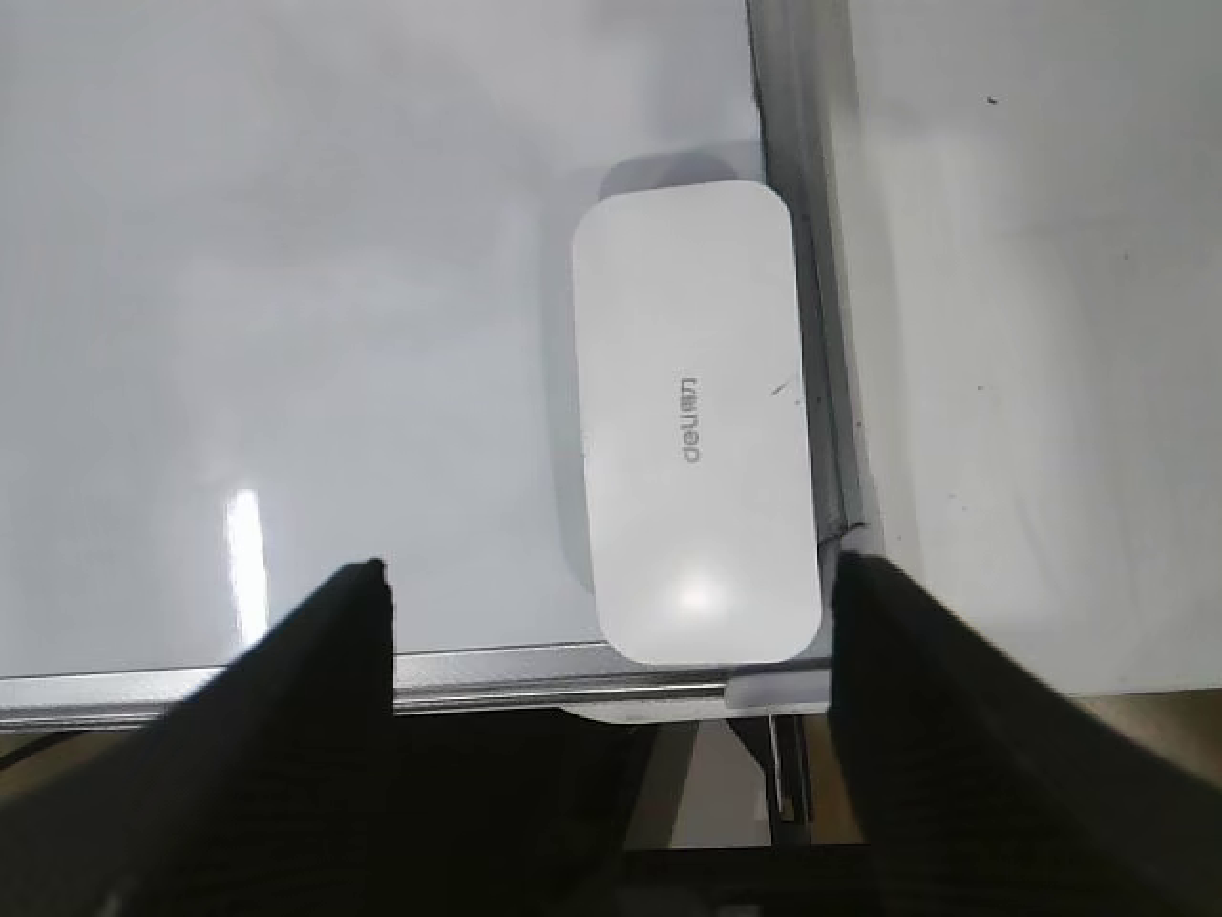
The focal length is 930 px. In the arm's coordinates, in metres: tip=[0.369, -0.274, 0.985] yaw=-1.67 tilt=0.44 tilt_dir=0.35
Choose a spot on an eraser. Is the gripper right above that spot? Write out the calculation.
Eraser: pixel (695, 423)
Spot straight below the gripper: (698, 496)
Gap right in the image ≈ -0.001 m
Gap up in the image ≈ 0.021 m
Image right, in the arm's axes = (cos(yaw), sin(yaw)) = (cos(-1.67), sin(-1.67)) = (-0.099, -0.995)
Image up, in the arm's axes = (-sin(yaw), cos(yaw)) = (0.995, -0.099)
Move = gap right · image right + gap up · image up = -0.001 · (-0.099, -0.995) + 0.021 · (0.995, -0.099) = (0.021, -0.001) m
New position = tip + move = (0.369, -0.274) + (0.021, -0.001) = (0.390, -0.275) m
Length of the move = √(0.021² + (-0.001)²) = 0.021 m
Lined up (within 0.02 m)? 0.021 ≥ 0.02, so no
